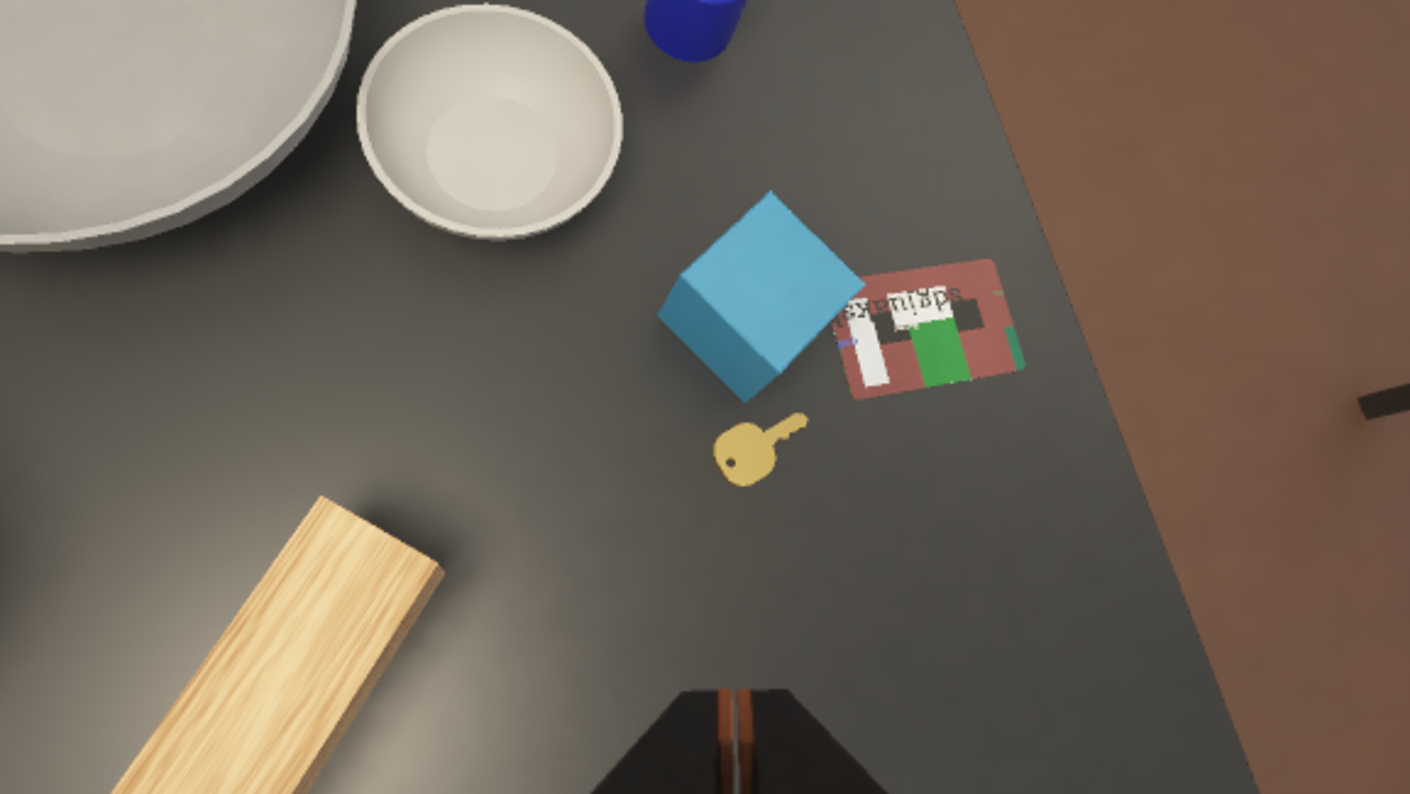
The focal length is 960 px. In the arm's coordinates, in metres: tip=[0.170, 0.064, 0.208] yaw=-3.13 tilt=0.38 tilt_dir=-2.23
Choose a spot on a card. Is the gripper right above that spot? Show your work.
Card: at (927, 331)
Where the gripper would land: (584, 665)
Error right in the picture ≈ 0.149 m
Error up in the picture ≈ 0.136 m
Picture right, in the arm's axes = (cos(yaw), sin(yaw)) = (cos(-3.13), sin(-3.13)) = (-1.000, -0.012)
Picture up, in the arm's axes = (-sin(yaw), cos(yaw)) = (0.012, -1.000)
Move = error right × picture right + error up × picture up = 0.149 × (-1.000, -0.012) + 0.136 × (0.012, -1.000) = (-0.147, -0.138) m
Goal = tip + move = (0.170, 0.064) + (-0.147, -0.138) = (0.023, -0.074) m
Distance to move = √((-0.147)² + (-0.138)²) = 0.202 m
Lined up (within 0.02 m)? 0.202 ≥ 0.02, so no
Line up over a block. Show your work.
Block: at (255, 724)
Where the gripper would land: (584, 665)
Error right in the picture ≈ -0.100 m
Error up in the picture ≈ -0.011 m
Picture right, in the arm's axes = (cos(yaw), sin(yaw)) = (cos(-3.13), sin(-3.13)) = (-1.000, -0.012)
Picture up, in the arm's axes = (-sin(yaw), cos(yaw)) = (0.012, -1.000)
Move = error right × picture right + error up × picture up = -0.100 × (-1.000, -0.012) + (-0.011) × (0.012, -1.000) = (0.100, 0.012) m
Goal = tip + move = (0.170, 0.064) + (0.100, 0.012) = (0.270, 0.076) m
Distance to move = √(0.100² + 0.012²) = 0.101 m
Lined up before moving (within 0.02 m)? 0.101 ≥ 0.02, so no
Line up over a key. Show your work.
Key: at (751, 450)
Where the gripper would land: (584, 665)
Error right in the picture ≈ 0.065 m
Error up in the picture ≈ 0.081 m
Picture right, in the arm's axes = (cos(yaw), sin(yaw)) = (cos(-3.13), sin(-3.13)) = (-1.000, -0.012)
Picture up, in the arm's axes = (-sin(yaw), cos(yaw)) = (0.012, -1.000)
Move = error right × picture right + error up × picture up = 0.065 × (-1.000, -0.012) + 0.081 × (0.012, -1.000) = (-0.064, -0.082) m
Goal = tip + move = (0.170, 0.064) + (-0.064, -0.082) = (0.106, -0.018) m
Distance to move = √((-0.064)² + (-0.082)²) = 0.104 m
Lined up before moving (within 0.02 m)? 0.104 ≥ 0.02, so no
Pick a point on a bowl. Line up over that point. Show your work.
Bowl: at (489, 120)
Where the gripper would land: (584, 665)
Error right in the picture ≈ -0.045 m
Error up in the picture ≈ 0.220 m
Picture right, in the arm's axes = (cos(yaw), sin(yaw)) = (cos(-3.13), sin(-3.13)) = (-1.000, -0.012)
Picture up, in the arm's axes = (-sin(yaw), cos(yaw)) = (0.012, -1.000)
Move = error right × picture right + error up × picture up = -0.045 × (-1.000, -0.012) + 0.220 × (0.012, -1.000) = (0.048, -0.219) m
Goal = tip + move = (0.170, 0.064) + (0.048, -0.219) = (0.218, -0.155) m
Distance to move = √(0.048² + (-0.219)²) = 0.224 m
Lined up before moving (within 0.02 m)? 0.224 ≥ 0.02, so no
